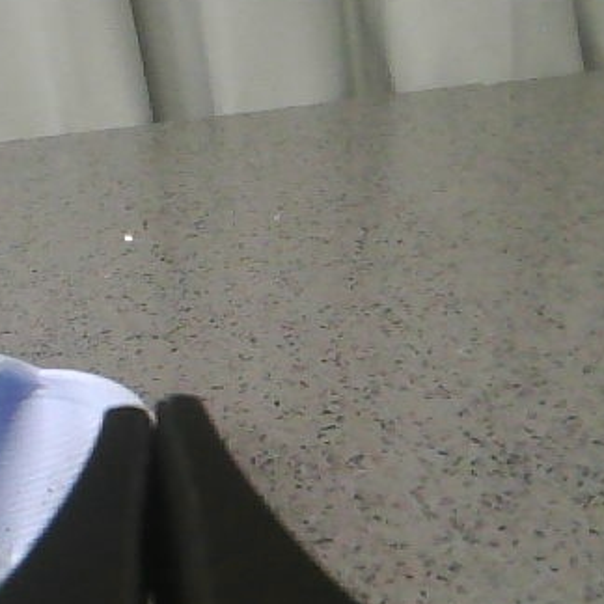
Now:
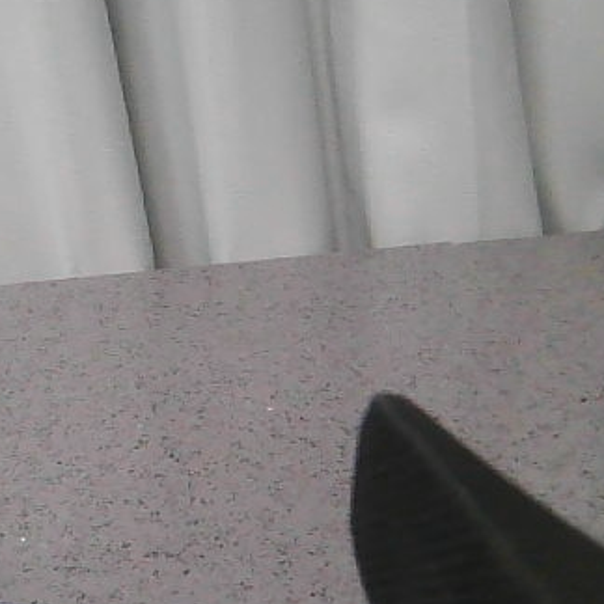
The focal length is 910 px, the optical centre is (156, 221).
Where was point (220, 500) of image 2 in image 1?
[217, 291]
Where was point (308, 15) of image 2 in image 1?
out of view
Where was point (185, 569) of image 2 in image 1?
[173, 347]
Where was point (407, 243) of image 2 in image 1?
[432, 88]
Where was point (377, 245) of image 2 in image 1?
[399, 89]
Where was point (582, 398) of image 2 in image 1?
out of view
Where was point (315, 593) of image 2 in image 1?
[328, 360]
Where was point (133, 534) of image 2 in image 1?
[114, 322]
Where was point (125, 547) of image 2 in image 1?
[104, 333]
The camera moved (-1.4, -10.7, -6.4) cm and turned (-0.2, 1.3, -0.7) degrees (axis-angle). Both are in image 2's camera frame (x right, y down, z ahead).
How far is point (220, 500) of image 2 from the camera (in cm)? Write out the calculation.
Match in image 1: (217, 291)
Lens distortion: small
With the camera's turn undone = (217, 291) rotated by (0.2, -1.3, 0.7) degrees = (195, 288)
Shift in y = 288 - 500 = -212 px
Pixels from centre = 288 - 221 = 67 px
Depth = (focal length * move down - pixels from centre * move ahead) / shift = (910 * (-10.7) - 67 * (-6.4)) / (-212) = (-9737 - (-428.8)) / (-212) = -9308.2 / (-212) = 43.9 cm
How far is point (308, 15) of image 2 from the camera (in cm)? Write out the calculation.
Match in image 1: out of view, so can't triangulate
Depth by eye ≈ 64.7 cm
